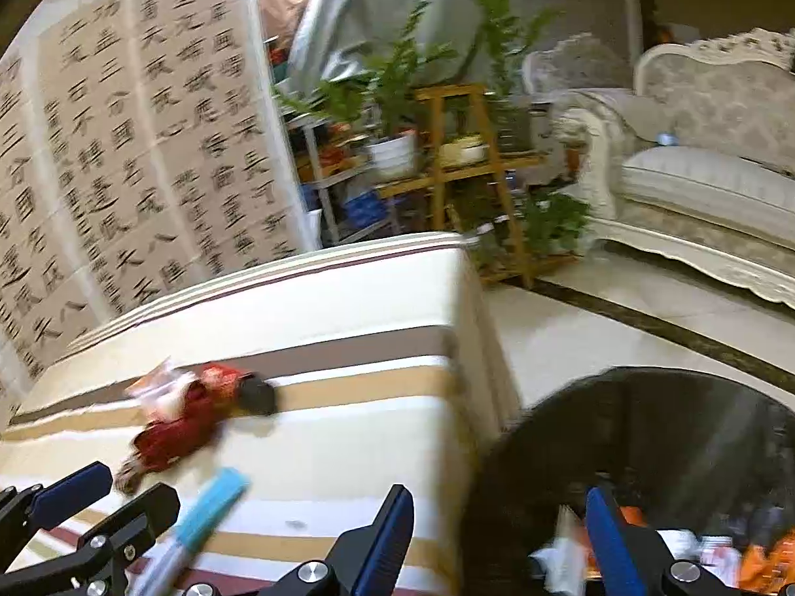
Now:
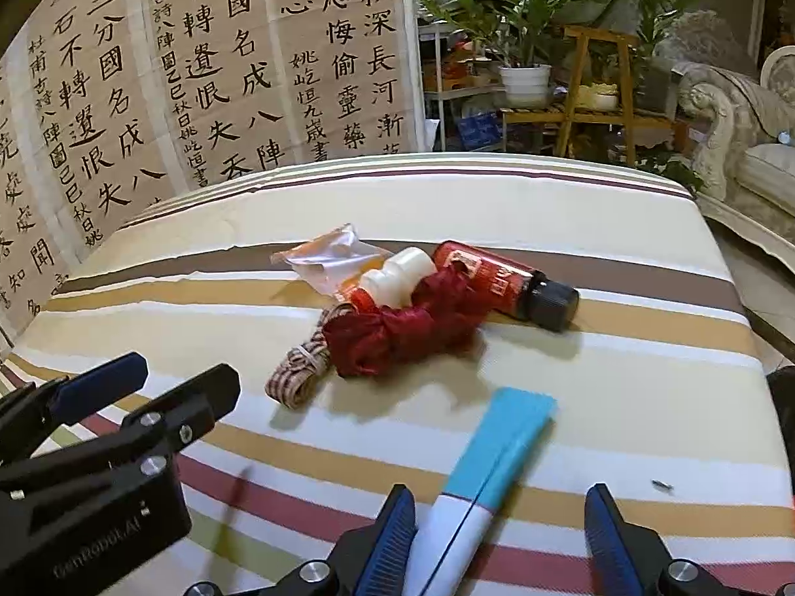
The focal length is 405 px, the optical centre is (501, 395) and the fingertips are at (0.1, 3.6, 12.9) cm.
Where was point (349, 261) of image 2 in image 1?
[162, 388]
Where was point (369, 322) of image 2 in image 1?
[153, 434]
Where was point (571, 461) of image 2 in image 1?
[247, 511]
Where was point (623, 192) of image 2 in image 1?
[387, 263]
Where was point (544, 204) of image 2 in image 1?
[320, 296]
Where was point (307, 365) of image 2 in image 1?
[132, 467]
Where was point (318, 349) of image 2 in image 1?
[139, 454]
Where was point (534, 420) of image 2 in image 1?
[227, 489]
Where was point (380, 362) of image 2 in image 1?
[158, 460]
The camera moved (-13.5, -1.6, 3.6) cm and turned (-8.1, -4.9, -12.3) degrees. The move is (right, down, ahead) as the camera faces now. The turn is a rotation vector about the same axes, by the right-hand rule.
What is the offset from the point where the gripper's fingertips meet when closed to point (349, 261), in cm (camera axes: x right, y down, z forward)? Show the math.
Same point in image 1: (162, 388)
Lens distortion: too large to triangulate
Depth by eye ~ 19.3 cm
Right of the camera ~ -8.0 cm
Down from the camera ~ -7.0 cm
From the fingertips = (right, down, depth) - fingertips = (-8.0, -7.0, 19.3) - (0.1, 3.6, 12.9) = (-8.1, -10.6, 6.4) cm
Would closing now pinch that exact spot? no
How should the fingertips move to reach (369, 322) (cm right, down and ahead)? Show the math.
Same point in image 1: (153, 434)
Lens distortion: too large to triangulate
Depth by eye ~ 15.1 cm
Right of the camera ~ -5.2 cm
Down from the camera ~ -2.8 cm
From the fingertips = (right, down, depth) - fingertips = (-5.2, -2.8, 15.1) - (0.1, 3.6, 12.9) = (-5.3, -6.4, 2.2) cm
Would closing now pinch that exact spot? no
